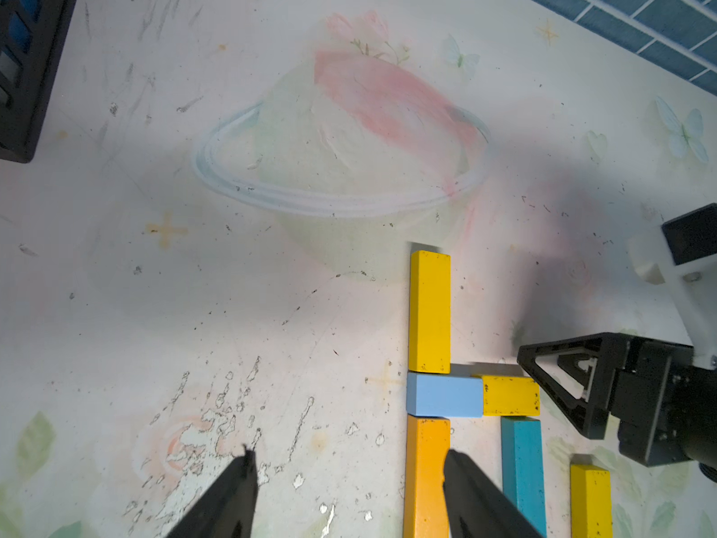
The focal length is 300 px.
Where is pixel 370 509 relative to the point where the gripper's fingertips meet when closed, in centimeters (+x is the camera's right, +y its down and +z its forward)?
(1.1, 10.6, 11.5)

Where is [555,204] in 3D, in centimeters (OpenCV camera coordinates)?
(20.8, -6.2, 32.8)

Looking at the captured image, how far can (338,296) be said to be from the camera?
0.230 metres

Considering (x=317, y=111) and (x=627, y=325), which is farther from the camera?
(x=627, y=325)

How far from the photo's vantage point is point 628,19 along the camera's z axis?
0.419 m

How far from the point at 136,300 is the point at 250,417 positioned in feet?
0.332

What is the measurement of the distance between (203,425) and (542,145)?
1.309ft

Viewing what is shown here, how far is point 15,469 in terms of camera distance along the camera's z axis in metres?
0.153

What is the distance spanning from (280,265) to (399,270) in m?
0.096

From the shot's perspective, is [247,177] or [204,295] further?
[247,177]

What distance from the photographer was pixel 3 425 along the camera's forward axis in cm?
15.5

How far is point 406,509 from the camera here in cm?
21.3

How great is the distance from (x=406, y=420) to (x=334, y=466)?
6.2 centimetres

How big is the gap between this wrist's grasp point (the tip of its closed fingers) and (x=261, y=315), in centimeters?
13.7

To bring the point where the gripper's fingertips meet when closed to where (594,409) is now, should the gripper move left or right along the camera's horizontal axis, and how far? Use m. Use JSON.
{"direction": "right", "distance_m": 0.151}

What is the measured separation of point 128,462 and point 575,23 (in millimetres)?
605

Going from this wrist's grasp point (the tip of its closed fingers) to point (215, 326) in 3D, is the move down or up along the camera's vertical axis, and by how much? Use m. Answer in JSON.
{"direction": "up", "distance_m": 0.019}

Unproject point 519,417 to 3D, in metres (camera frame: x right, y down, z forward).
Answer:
(0.136, 0.119, 0.253)

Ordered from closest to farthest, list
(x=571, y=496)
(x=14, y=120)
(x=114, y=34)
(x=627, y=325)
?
(x=14, y=120) → (x=114, y=34) → (x=571, y=496) → (x=627, y=325)

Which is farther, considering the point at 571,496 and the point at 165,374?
the point at 571,496

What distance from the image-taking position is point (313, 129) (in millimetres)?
251

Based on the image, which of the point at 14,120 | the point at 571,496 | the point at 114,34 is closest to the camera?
the point at 14,120

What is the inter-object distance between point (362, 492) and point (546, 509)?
0.174 metres

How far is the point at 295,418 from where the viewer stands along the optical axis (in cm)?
20.4

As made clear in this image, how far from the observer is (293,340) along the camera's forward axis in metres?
0.213

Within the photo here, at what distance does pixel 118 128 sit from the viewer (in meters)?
0.203

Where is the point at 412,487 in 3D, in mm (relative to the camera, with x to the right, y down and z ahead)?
(39, 148, 211)
